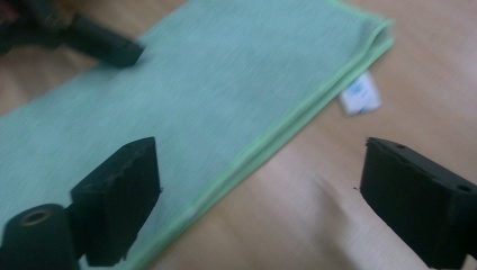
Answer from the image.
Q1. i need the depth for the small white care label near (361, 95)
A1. 0.145 meters.

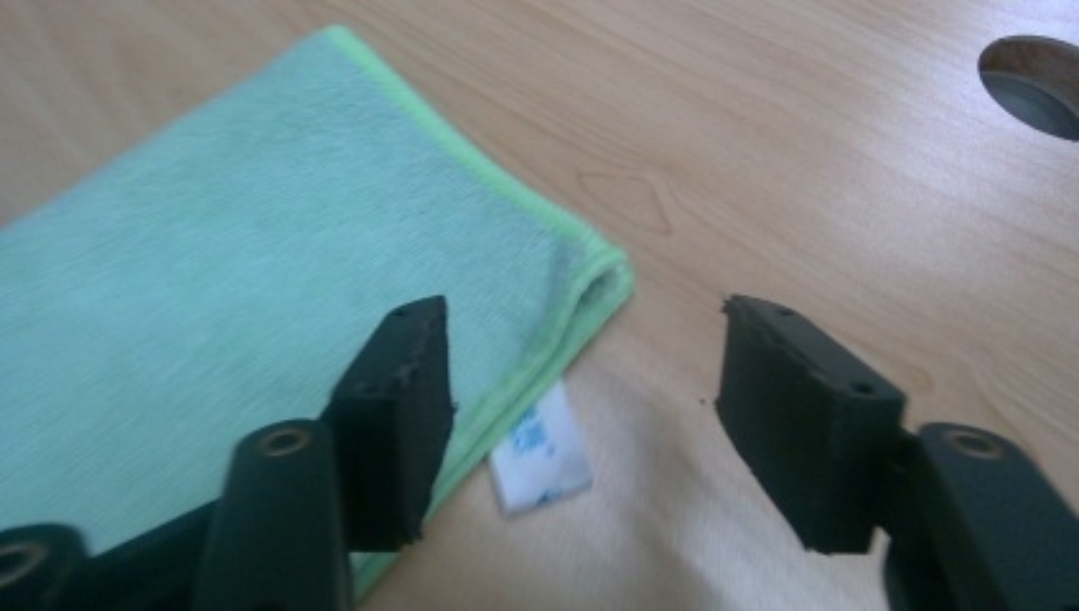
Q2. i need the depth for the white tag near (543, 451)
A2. 0.124 meters.

